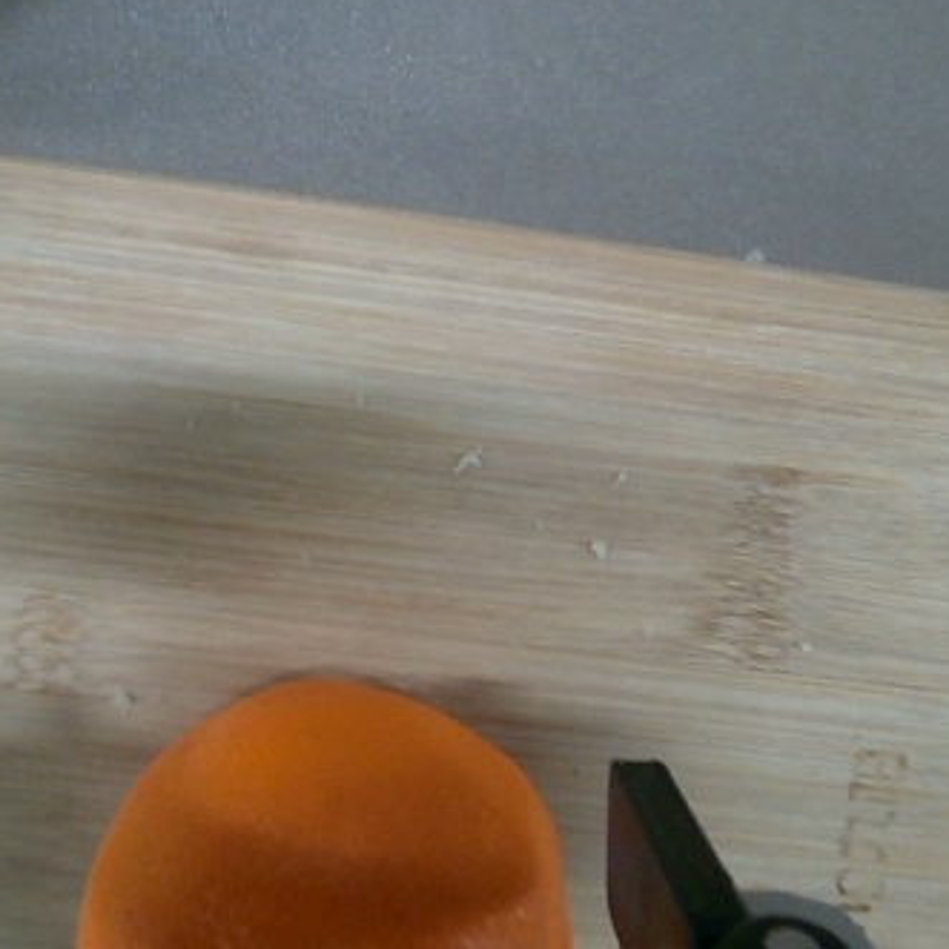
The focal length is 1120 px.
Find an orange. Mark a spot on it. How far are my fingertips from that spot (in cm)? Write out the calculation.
Where the fingertips would meet: at (283, 784), depth ≈ 16.4 cm
Orange: at (322, 870), depth ≈ 15.0 cm
Ahead = object depth - fingertip depth = 15.0 - 16.4 = -1.4 cm
Right of the fingertips ≈ 0.6 cm
Down from the fingertips ≈ 0.6 cm
Straight-line distance = √(ahead² + right² + down²) = √((-1.4)² + 0.6² + 0.6²) = 1.6 cm
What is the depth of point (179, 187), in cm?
18.6
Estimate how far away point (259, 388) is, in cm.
19.0
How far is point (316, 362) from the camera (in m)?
0.190
